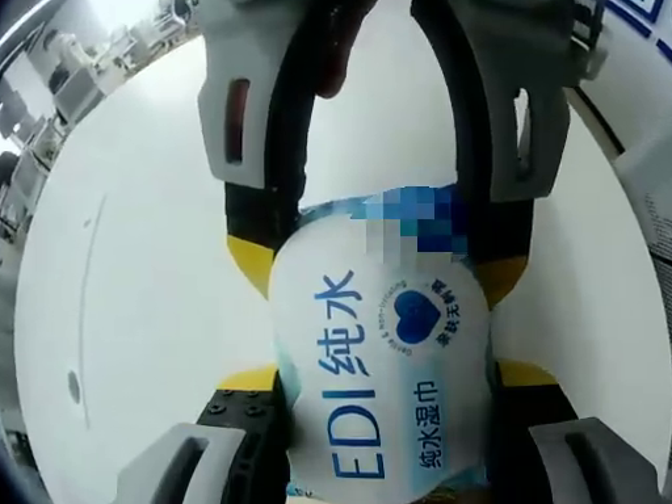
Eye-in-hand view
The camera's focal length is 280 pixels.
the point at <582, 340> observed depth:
115 mm
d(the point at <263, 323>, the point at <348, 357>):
97 mm
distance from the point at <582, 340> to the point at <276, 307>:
176 mm
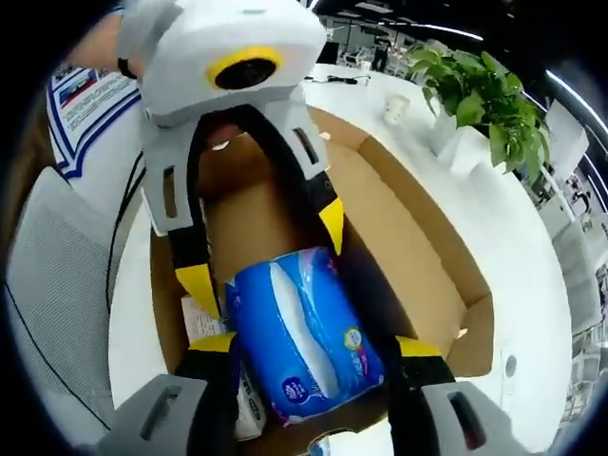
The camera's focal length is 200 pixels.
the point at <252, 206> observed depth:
252 mm
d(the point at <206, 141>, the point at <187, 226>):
56 mm
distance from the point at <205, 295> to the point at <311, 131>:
121 mm
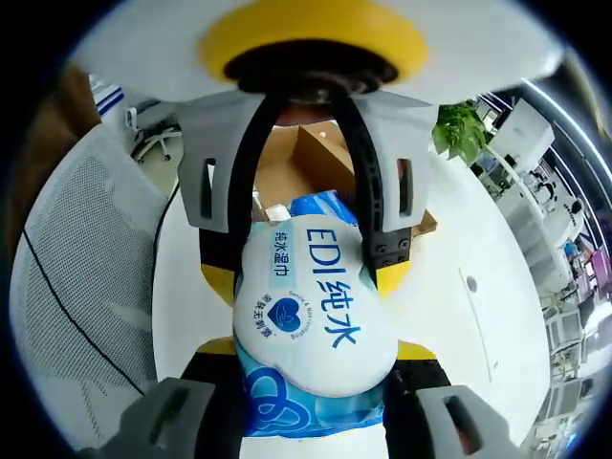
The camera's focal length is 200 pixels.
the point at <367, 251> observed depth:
97 mm
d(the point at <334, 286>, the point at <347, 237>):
35 mm
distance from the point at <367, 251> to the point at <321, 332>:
45 mm
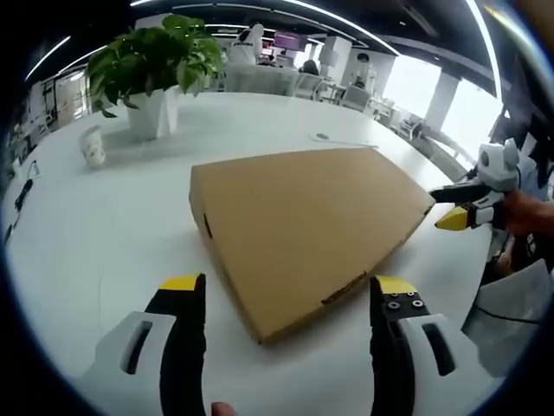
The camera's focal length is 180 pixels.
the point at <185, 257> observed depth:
181 mm
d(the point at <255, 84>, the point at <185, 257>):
1068 mm
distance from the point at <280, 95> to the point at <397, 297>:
1079 mm
